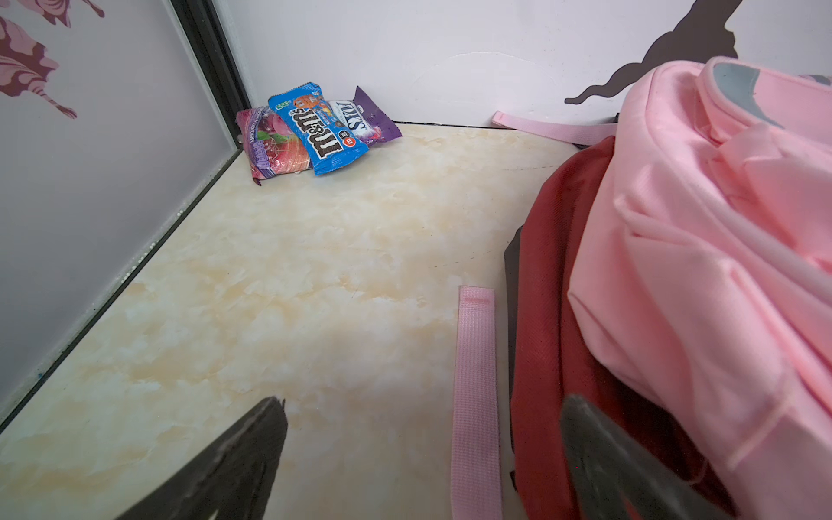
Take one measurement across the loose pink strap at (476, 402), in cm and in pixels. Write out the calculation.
True size ≈ 2.6 cm
Opposite edges: (453, 404), (497, 402)
Size in pixels = √((497 − 453)² + (404 − 402)²) = 44 px
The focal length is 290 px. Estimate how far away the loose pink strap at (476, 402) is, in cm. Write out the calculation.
Depth = focal length × true size / size in pixels = 290 × 2.6 / 44 = 17.1 cm
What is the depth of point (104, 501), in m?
0.14
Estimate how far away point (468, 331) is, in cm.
20.0
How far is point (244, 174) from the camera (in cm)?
32.1
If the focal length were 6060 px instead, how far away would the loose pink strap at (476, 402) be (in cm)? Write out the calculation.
Depth = focal length × true size / size in pixels = 6060 × 2.6 / 44 = 358.1 cm
